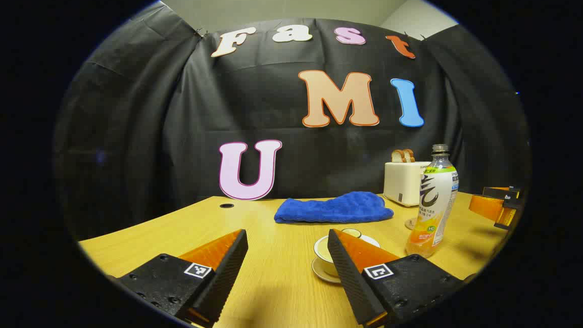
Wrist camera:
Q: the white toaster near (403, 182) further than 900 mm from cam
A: No
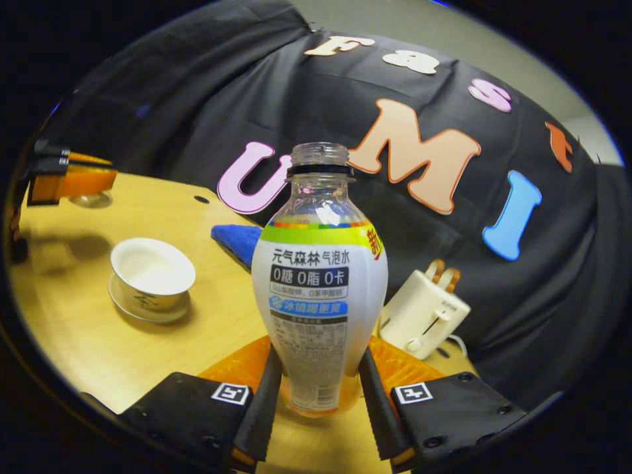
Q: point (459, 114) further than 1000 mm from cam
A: No
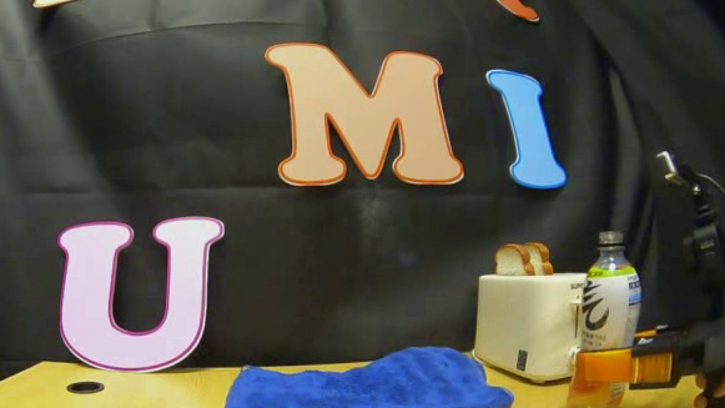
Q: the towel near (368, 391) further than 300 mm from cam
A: Yes
